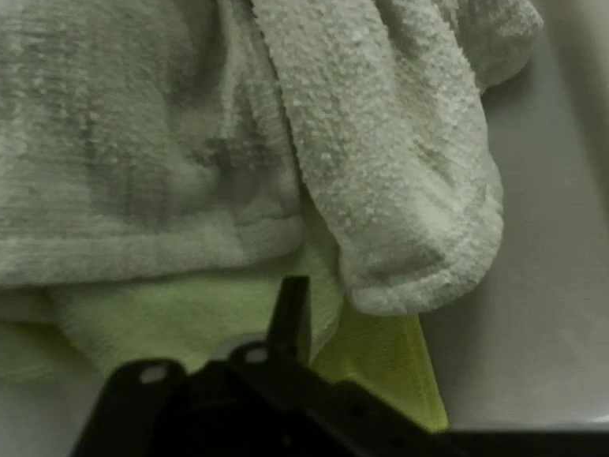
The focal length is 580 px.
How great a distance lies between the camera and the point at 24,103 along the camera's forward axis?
0.17 m

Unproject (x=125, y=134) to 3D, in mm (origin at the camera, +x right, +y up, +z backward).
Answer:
(-52, 27, -174)

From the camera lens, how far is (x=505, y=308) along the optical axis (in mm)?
248

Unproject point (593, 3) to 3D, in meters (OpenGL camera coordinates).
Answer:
(0.115, 0.090, -0.220)

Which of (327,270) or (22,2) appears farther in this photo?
(327,270)

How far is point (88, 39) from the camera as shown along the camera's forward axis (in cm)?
17.1

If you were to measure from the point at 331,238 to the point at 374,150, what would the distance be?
0.05 meters

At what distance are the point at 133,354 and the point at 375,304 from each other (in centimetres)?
7.9

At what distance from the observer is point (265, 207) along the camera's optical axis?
0.20 metres

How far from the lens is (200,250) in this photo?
0.19m

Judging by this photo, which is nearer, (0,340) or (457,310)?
(0,340)

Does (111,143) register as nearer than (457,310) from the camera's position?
Yes

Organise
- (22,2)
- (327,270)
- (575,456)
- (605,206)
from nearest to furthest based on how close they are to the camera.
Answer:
(575,456) < (22,2) < (327,270) < (605,206)

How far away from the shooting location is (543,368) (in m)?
0.25

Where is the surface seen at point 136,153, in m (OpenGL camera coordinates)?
(-0.049, 0.022, -0.175)

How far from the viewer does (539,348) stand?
24.7 centimetres

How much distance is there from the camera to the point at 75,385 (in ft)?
0.66

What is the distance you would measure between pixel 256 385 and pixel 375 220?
0.08 meters

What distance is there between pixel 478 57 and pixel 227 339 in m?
0.14

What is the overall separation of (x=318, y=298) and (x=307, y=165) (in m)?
0.06

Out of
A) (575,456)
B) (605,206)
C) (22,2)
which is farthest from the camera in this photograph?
(605,206)

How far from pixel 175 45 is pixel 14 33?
0.04 meters

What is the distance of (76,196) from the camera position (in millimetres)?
173
